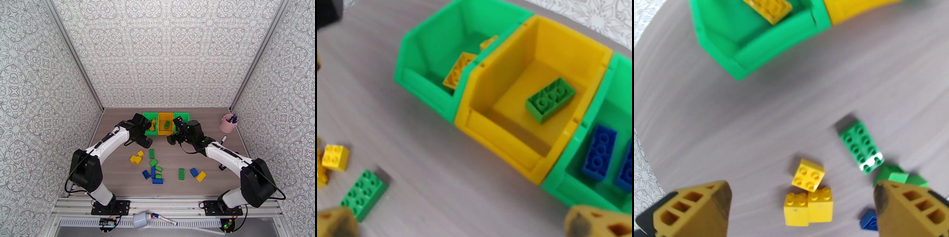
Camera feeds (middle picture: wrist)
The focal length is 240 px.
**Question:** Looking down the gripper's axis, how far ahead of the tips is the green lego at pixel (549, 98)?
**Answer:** 20.3 cm

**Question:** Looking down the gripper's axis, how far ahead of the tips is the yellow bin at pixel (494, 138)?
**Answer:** 15.3 cm

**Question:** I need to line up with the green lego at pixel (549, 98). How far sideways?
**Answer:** Right by 10.4 cm

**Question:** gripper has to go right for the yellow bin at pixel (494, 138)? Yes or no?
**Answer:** Yes

